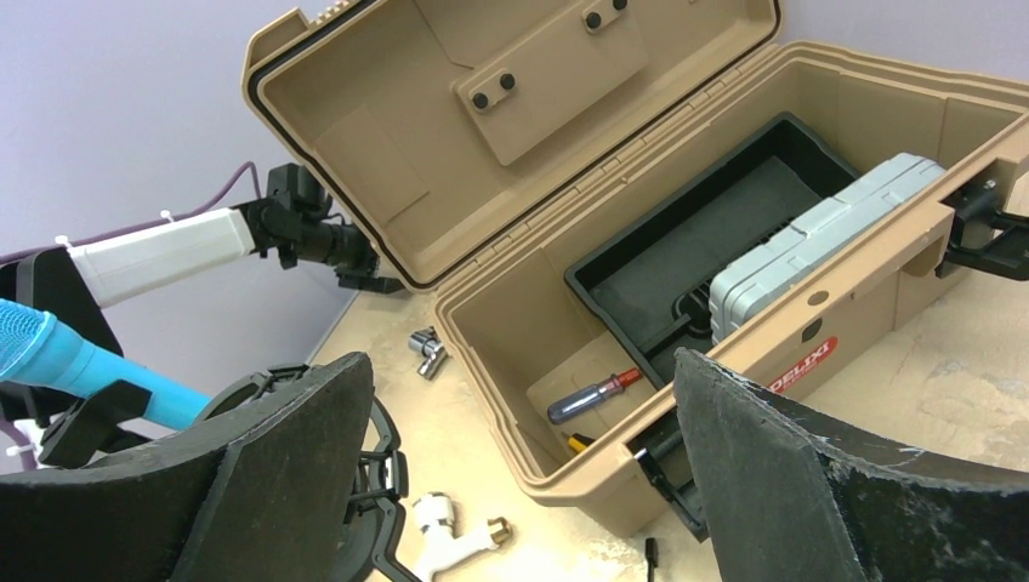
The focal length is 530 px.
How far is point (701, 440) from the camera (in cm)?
12.3
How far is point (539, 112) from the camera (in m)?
0.473
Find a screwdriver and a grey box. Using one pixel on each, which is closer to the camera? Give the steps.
Screwdriver: pixel (595, 393), depth ≈ 54.0 cm
Grey box: pixel (825, 237), depth ≈ 38.0 cm
Compare the depths: 38.0 < 54.0
Closer: grey box
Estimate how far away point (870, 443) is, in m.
0.083
